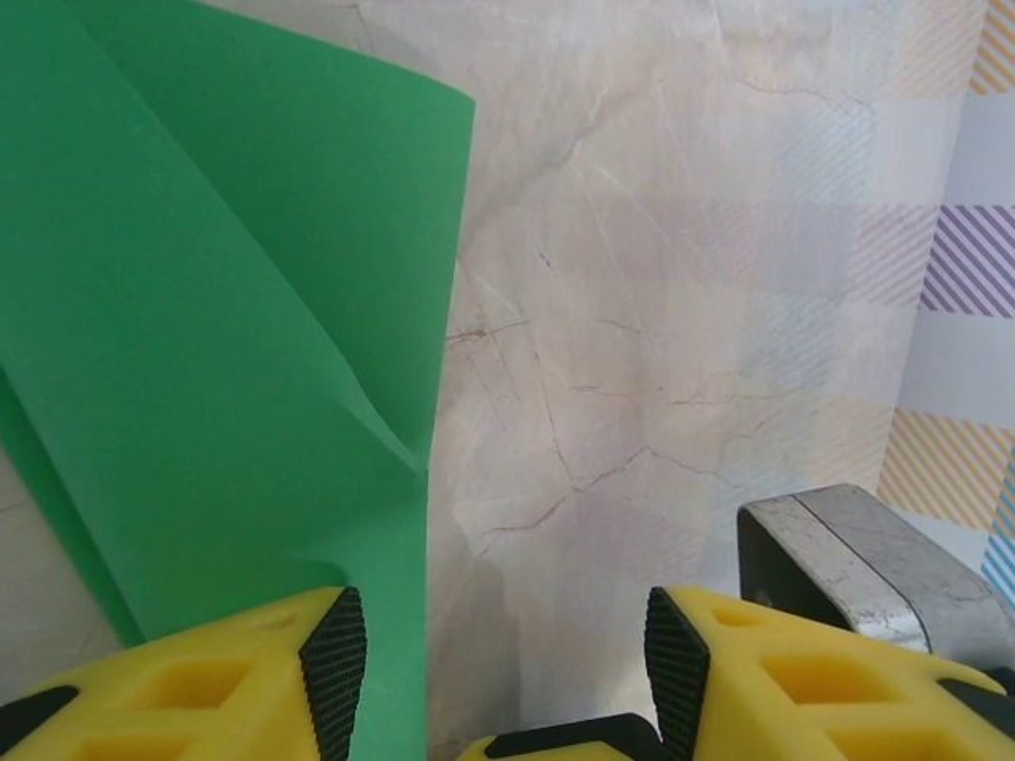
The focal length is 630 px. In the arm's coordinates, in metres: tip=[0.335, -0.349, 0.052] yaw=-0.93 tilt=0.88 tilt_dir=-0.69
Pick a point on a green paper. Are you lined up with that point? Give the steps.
Green paper: pixel (233, 189)
Where the gripper would land if lowered vertically: (374, 551)
Gap right in the picture ≈ -0.018 m
Gap up in the picture ≈ 0.062 m
Picture right, in the arm's axes = (cos(yaw), sin(yaw)) = (cos(-0.93), sin(-0.93)) = (0.598, -0.802)
Picture up, in the arm's axes = (-sin(yaw), cos(yaw)) = (0.802, 0.598)
Move = gap right × picture right + gap up × picture up = -0.018 × (0.598, -0.802) + 0.062 × (0.802, 0.598) = (0.039, 0.052) m
Goal = tip + move = (0.335, -0.349) + (0.039, 0.052) = (0.374, -0.297) m
Distance to move = √(0.039² + 0.052²) = 0.065 m
Lined up (within 0.02 m)? 0.065 ≥ 0.02, so no
